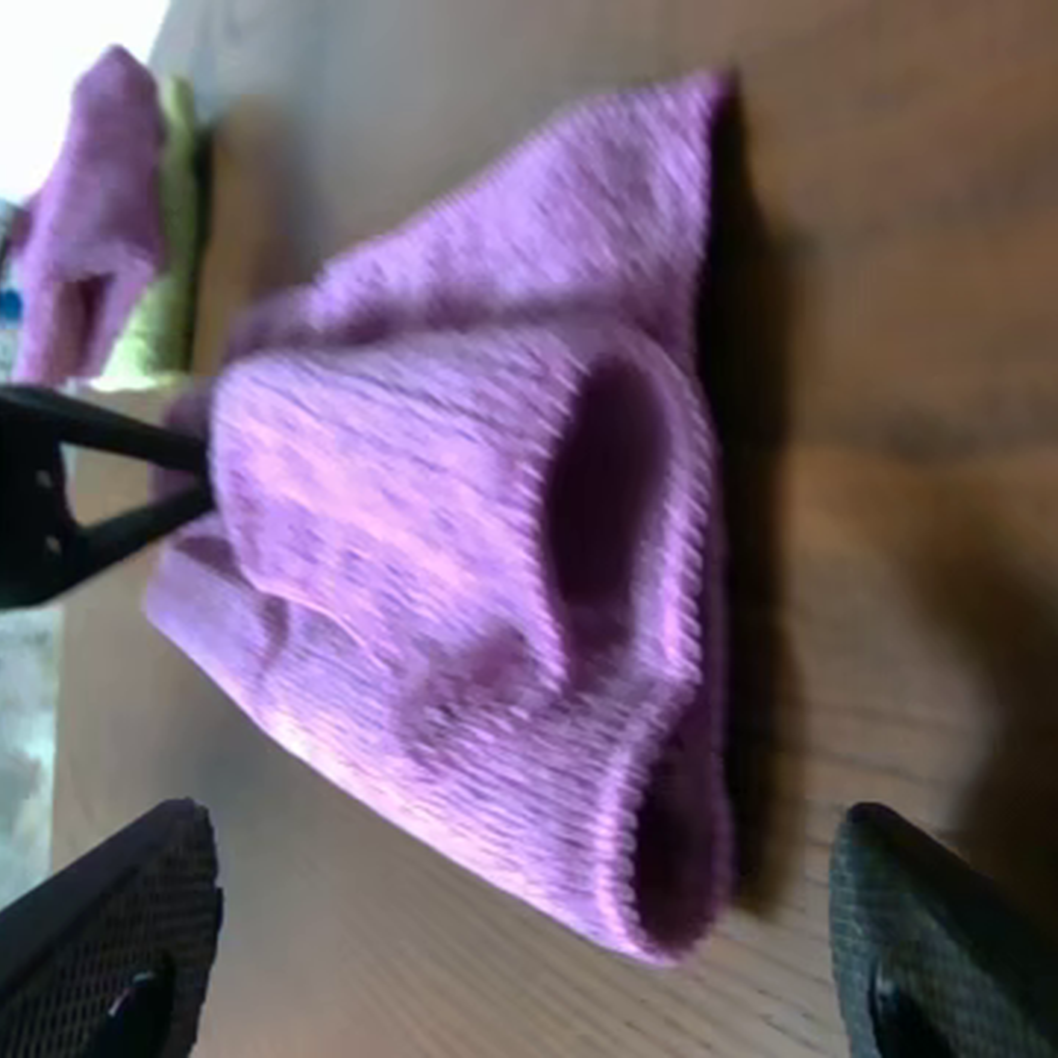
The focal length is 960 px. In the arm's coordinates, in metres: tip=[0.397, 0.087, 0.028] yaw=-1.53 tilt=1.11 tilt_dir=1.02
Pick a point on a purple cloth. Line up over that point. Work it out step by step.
Purple cloth: at (89, 236)
Going straight down, the gripper lands at: (791, 832)
Gap right in the picture ≈ -0.363 m
Gap up in the picture ≈ 0.192 m
Picture right, in the arm's axes = (cos(yaw), sin(yaw)) = (cos(-1.53), sin(-1.53)) = (0.041, -0.999)
Picture up, in the arm's axes = (-sin(yaw), cos(yaw)) = (0.999, 0.041)
Move = gap right × picture right + gap up × picture up = -0.363 × (0.041, -0.999) + 0.192 × (0.999, 0.041) = (0.177, 0.371) m
Target = tip + move = (0.397, 0.087) + (0.177, 0.371) = (0.574, 0.458) m
Length of the move = √(0.177² + 0.371²) = 0.411 m
Already lined up (within 0.02 m)? 0.411 ≥ 0.02, so no
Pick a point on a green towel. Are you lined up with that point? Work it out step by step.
Green towel: at (148, 362)
Going straight down, the gripper lands at: (791, 832)
Gap right in the picture ≈ -0.383 m
Gap up in the picture ≈ 0.143 m
Picture right, in the arm's axes = (cos(yaw), sin(yaw)) = (cos(-1.53), sin(-1.53)) = (0.041, -0.999)
Picture up, in the arm's axes = (-sin(yaw), cos(yaw)) = (0.999, 0.041)
Move = gap right × picture right + gap up × picture up = -0.383 × (0.041, -0.999) + 0.143 × (0.999, 0.041) = (0.127, 0.388) m
Target = tip + move = (0.397, 0.087) + (0.127, 0.388) = (0.524, 0.475) m
Length of the move = √(0.127² + 0.388²) = 0.408 m
Lined up (within 0.02 m)? 0.408 ≥ 0.02, so no
